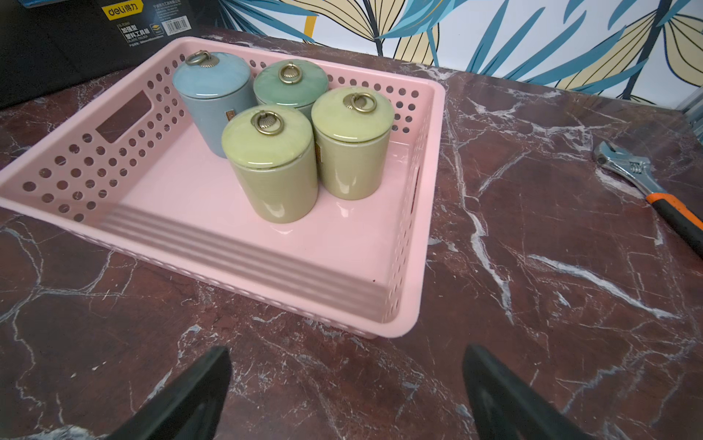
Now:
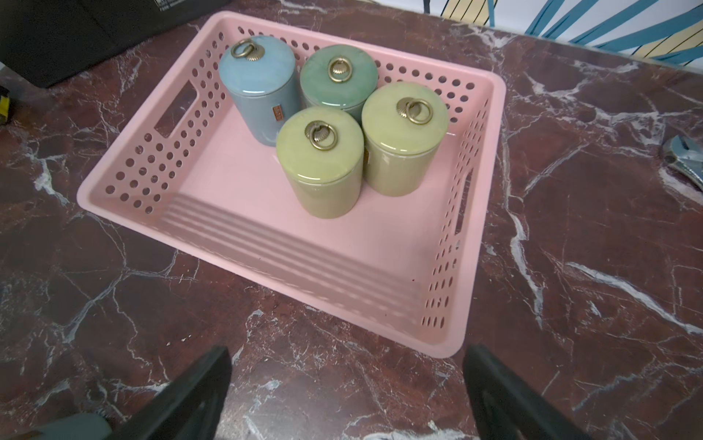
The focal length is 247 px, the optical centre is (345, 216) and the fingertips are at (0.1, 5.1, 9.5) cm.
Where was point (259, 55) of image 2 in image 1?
[212, 63]
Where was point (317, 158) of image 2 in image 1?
[262, 143]
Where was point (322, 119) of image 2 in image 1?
[269, 110]
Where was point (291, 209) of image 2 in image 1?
[244, 215]
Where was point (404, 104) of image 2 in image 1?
[349, 97]
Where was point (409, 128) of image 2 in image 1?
[356, 117]
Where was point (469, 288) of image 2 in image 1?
[421, 260]
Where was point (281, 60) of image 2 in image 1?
[236, 71]
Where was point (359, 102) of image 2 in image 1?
[310, 102]
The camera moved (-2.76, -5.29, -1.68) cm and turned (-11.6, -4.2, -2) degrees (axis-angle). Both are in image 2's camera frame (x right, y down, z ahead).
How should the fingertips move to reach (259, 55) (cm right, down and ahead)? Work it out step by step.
Same point in image 1: (212, 63)
Lens distortion: small
Corrected for the turn = (212, 63) rotated by (11.6, 4.2, 2) degrees = (222, -14)
Parallax in y = -14 − 55 = -69 px
Pixels from centre = -14 − 216 = -230 px
Depth = (focal length × move down − pixels from centre × move ahead) / parallax = (247 × (-5.29) − (-230) × (-1.68)) / (-69) = (-1306.63 − 386.4) / (-69) = -1693.03 / (-69) = 24.5 cm
Right of the camera ≈ -8.6 cm
Down from the camera ≈ -14.8 cm
Offset = (right, down, depth) − fingertips = (-8.6, -14.8, 24.5) − (0.1, 5.1, 9.5) = (-8.7, -19.9, 15.0) cm
Between the fingers? no
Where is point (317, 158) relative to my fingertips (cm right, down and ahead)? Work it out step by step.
Same point in image 1: (262, 143)
Lens distortion: small
Corrected for the turn = (262, 143) rotated by (11.6, 4.2, 2) degrees = (279, 84)
Parallax in y = 84 − 158 = -74 px
Pixels from centre = 84 − 216 = -132 px
Depth = (focal length × move down − pixels from centre × move ahead) / parallax = (247 × (-5.29) − (-132) × (-1.68)) / (-74) = (-1306.63 − 221.76) / (-74) = -1528.39 / (-74) = 20.7 cm
Right of the camera ≈ -2.3 cm
Down from the camera ≈ -4.6 cm
Offset = (right, down, depth) − fingertips = (-2.3, -4.6, 20.7) − (0.1, 5.1, 9.5) = (-2.4, -9.7, 11.2) cm
Between the fingers? no
